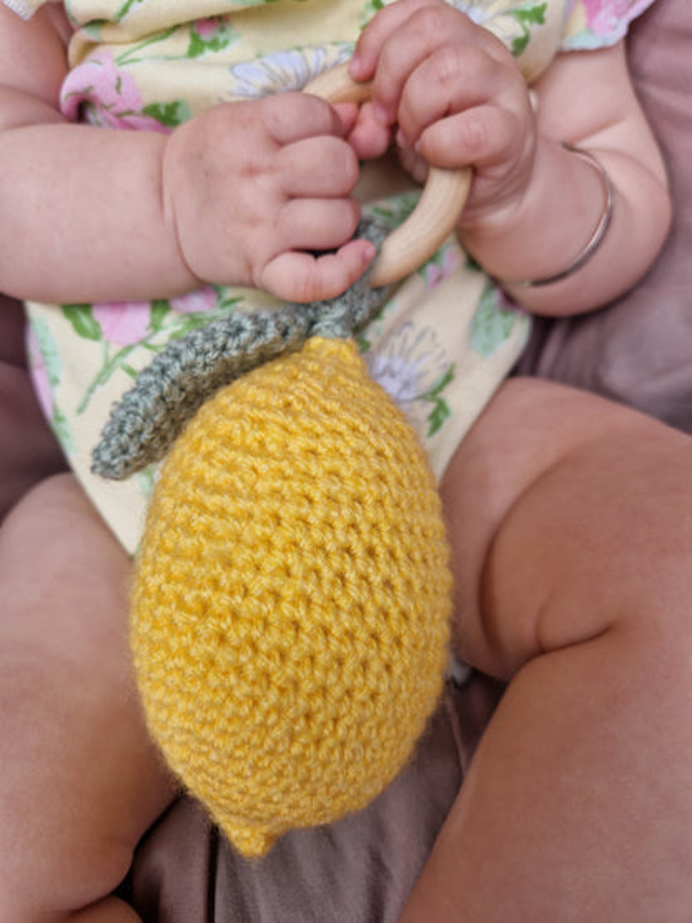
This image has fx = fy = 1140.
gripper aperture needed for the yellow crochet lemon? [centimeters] 7 centimetres
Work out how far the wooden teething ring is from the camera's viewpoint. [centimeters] 31 centimetres
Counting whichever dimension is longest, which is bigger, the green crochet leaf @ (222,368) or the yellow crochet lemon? the yellow crochet lemon
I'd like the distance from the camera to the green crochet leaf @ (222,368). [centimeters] 29 centimetres
